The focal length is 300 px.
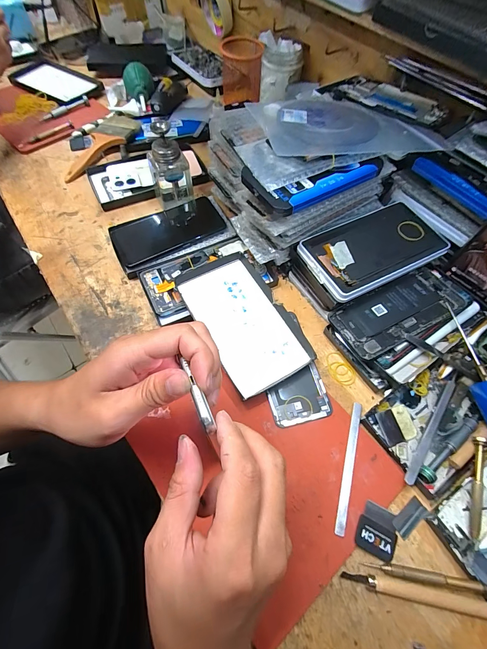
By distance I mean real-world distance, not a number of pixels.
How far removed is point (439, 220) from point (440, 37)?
19.5cm

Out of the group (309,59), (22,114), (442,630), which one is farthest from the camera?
(22,114)

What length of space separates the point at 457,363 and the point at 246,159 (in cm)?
34.1

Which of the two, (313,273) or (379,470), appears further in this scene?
(313,273)

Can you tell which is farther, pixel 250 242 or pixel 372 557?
pixel 250 242

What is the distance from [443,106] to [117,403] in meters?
0.53

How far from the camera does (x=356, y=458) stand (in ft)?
1.03

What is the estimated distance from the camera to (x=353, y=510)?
0.953 feet

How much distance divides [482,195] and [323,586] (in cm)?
45.1

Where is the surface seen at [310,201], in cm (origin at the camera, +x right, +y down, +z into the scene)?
(7.5, -14.0, 33.7)

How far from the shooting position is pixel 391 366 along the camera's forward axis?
0.34 metres

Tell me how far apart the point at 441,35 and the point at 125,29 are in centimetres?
80.2

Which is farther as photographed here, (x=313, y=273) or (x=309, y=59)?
(x=309, y=59)

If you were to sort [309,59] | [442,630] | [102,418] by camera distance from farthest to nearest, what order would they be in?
[309,59] > [442,630] > [102,418]

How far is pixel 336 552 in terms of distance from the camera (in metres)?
0.27

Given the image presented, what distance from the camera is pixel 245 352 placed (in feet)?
1.18

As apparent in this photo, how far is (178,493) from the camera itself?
0.18 m

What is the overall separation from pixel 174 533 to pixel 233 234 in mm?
384

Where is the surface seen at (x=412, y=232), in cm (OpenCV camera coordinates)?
(22.8, -12.4, 40.1)

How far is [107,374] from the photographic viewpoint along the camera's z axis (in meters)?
0.20

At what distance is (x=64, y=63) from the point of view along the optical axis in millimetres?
673

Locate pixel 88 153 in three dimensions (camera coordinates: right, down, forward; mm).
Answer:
(-284, -313, 545)

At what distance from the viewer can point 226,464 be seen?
6.78 inches
